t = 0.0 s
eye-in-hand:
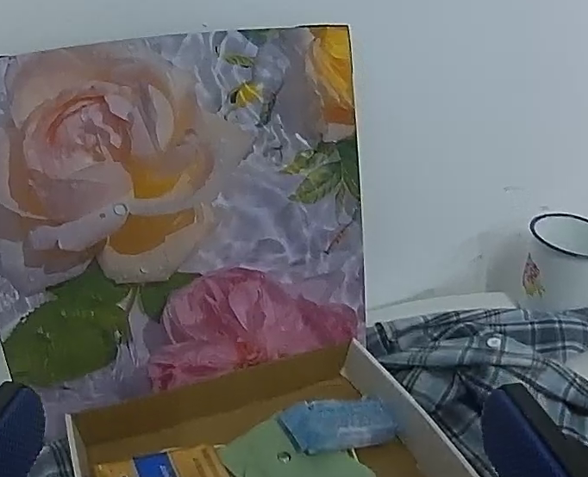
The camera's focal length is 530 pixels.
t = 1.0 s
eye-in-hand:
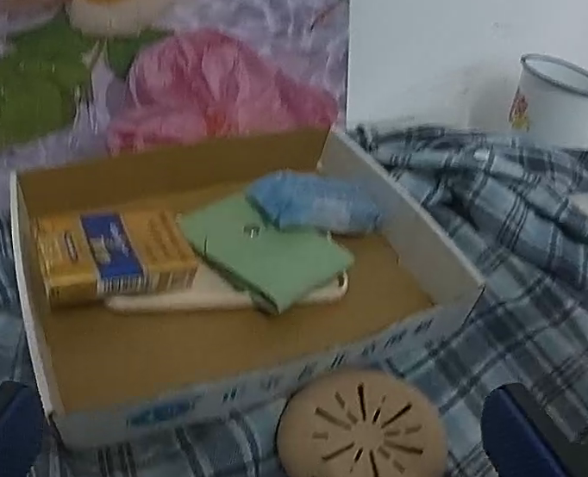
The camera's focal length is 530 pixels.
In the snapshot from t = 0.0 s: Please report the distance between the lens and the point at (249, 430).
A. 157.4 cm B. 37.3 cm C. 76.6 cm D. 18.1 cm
B.
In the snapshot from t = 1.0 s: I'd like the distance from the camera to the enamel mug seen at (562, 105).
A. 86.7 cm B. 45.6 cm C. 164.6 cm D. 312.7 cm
B.
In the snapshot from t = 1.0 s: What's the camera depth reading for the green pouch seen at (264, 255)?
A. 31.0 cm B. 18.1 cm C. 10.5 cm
A.
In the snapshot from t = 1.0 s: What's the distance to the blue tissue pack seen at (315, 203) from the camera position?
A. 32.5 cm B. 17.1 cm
A.
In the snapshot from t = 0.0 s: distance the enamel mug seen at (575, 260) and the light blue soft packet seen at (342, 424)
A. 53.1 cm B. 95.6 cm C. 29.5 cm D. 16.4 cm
C.
